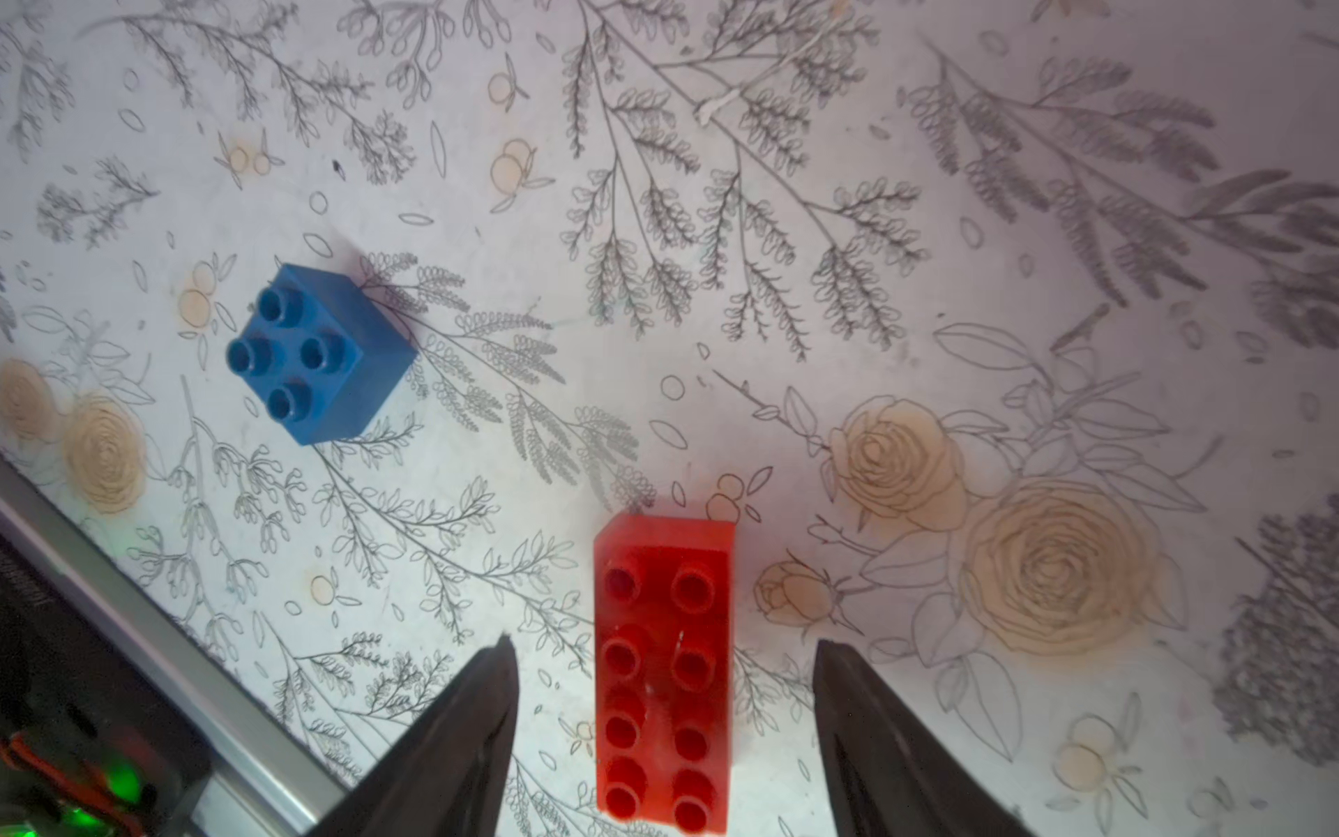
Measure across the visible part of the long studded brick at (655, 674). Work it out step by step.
Physical span ~ 3.1 cm
Edge pixels: (594, 673), (730, 676)
Apparent span = sqrt((730 - 594)**2 + (676 - 673)**2) = 136 px
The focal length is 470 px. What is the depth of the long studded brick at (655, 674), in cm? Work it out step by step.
Distance from the camera = focal length * physical span / apparent span = 470 * 3.1 / 136 = 10.7 cm
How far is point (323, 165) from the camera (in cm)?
13.5
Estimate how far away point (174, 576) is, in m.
0.159
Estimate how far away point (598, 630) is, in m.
0.107
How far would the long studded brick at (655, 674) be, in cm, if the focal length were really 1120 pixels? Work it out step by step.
Distance from the camera = focal length * physical span / apparent span = 1120 * 3.1 / 136 = 25.5 cm
